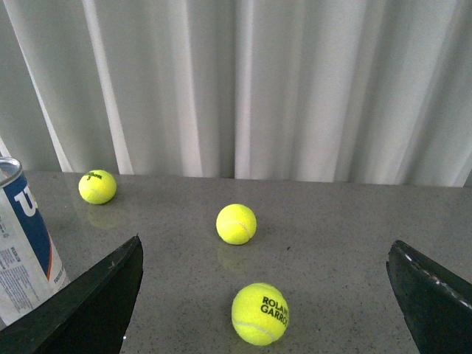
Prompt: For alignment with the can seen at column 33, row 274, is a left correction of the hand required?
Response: Yes

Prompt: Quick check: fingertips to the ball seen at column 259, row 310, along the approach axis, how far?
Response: 131 mm

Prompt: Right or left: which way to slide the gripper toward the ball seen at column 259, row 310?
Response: Right

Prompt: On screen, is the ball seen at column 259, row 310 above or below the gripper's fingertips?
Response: Below

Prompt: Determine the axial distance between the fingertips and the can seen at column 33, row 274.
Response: 130 mm

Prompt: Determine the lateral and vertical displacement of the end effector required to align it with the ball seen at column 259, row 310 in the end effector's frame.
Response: 18 mm to the right and 215 mm down

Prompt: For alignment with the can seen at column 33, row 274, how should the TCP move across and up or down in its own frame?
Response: 213 mm to the left and 160 mm down

